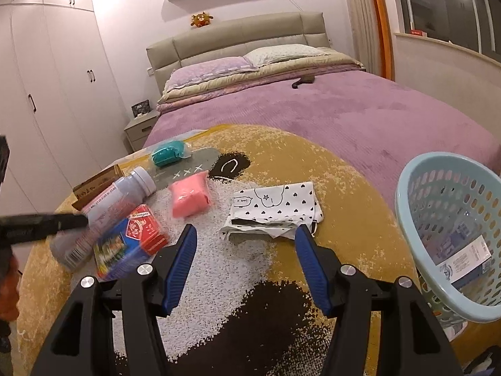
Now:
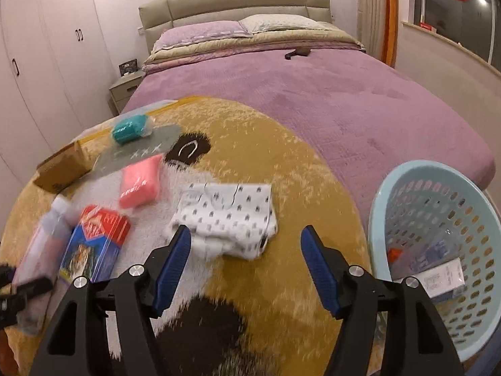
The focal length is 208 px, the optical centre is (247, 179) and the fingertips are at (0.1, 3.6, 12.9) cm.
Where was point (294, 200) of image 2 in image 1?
[332, 193]
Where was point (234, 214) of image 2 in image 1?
[284, 209]
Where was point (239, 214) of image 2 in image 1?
[288, 208]
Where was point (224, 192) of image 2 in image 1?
[272, 192]
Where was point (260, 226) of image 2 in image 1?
[309, 214]
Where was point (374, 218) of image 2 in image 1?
[399, 212]
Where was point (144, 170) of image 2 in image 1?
[193, 184]
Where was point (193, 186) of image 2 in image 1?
[243, 192]
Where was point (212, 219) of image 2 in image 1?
[265, 217]
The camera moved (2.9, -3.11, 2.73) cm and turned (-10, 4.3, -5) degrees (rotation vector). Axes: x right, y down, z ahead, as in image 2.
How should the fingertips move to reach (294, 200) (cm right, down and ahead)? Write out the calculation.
In image 1: (332, 193)
Lens distortion: small
With the camera's turn undone = (332, 193) rotated by (10, -4.3, 5) degrees = (314, 163)
Parallax in y = 163 − 200 = -37 px
Pixels from centre = 163 − 179 = -16 px
Depth = (focal length × move down − pixels from centre × move ahead) / parallax = (208 × (-3.11) − (-16) × 2.73) / (-37) = (-646.88 − (-43.68)) / (-37) = -603.2 / (-37) = 16.3 cm
Right of the camera = (x − centre x) × depth / focal length = (294 − 247) × 16.3 / 208 = 3.7 cm
Down from the camera = (y − centre y) × depth / focal length = (200 − 179) × 16.3 / 208 = 1.6 cm
Offset = (right, down, depth) − fingertips = (3.7, 1.6, 16.3) − (0.1, 3.6, 12.9) = (3.6, -2.0, 3.4) cm
Would the fingertips close on that exact spot? no
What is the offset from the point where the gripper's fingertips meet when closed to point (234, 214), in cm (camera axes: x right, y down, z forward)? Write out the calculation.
In image 1: (284, 209)
Lens distortion: small
With the camera's turn undone = (284, 209) rotated by (10, -4.3, 5) degrees = (267, 175)
Parallax in y = 175 − 214 = -39 px
Pixels from centre = 175 − 179 = -4 px
Depth = (focal length × move down − pixels from centre × move ahead) / parallax = (208 × (-3.11) − (-4) × 2.73) / (-39) = (-646.88 − (-10.92)) / (-39) = -635.96 / (-39) = 16.3 cm
Right of the camera = (x − centre x) × depth / focal length = (234 − 247) × 16.3 / 208 = -1.0 cm
Down from the camera = (y − centre y) × depth / focal length = (214 − 179) × 16.3 / 208 = 2.7 cm
Offset = (right, down, depth) − fingertips = (-1.0, 2.7, 16.3) − (0.1, 3.6, 12.9) = (-1.1, -0.9, 3.4) cm
Would the fingertips close on that exact spot? no
